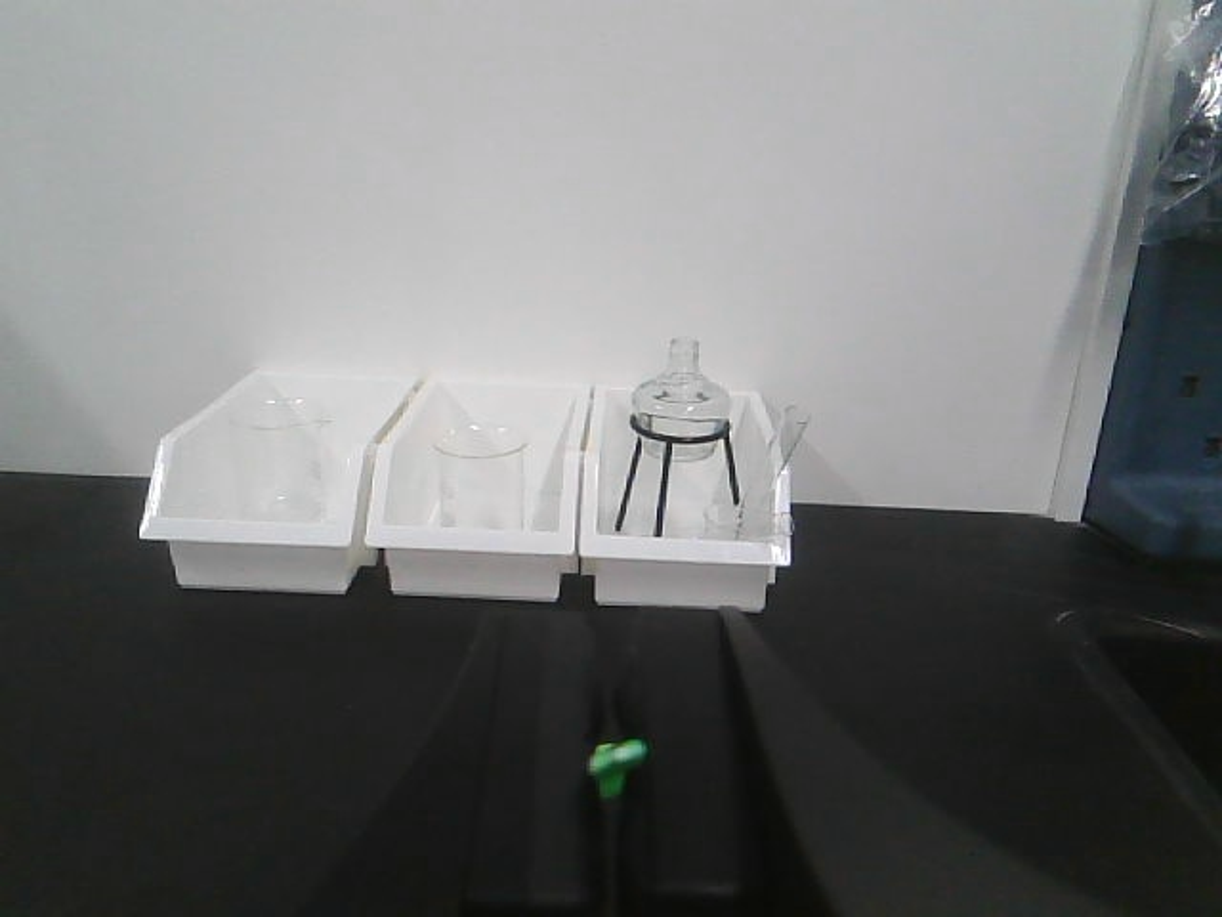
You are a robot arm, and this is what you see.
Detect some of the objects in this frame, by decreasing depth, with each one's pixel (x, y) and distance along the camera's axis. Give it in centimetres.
1. blue plastic container: [1156, 488], 85.1 cm
2. clear glass beaker: [277, 455], 83.1 cm
3. clear glass beaker: [503, 484], 74.7 cm
4. white plastic bin: [193, 503], 72.9 cm
5. clear glass cylinder: [680, 402], 71.8 cm
6. clear plastic bag: [1186, 193], 71.8 cm
7. white plastic bin: [422, 556], 70.3 cm
8. white plastic bin: [632, 566], 69.9 cm

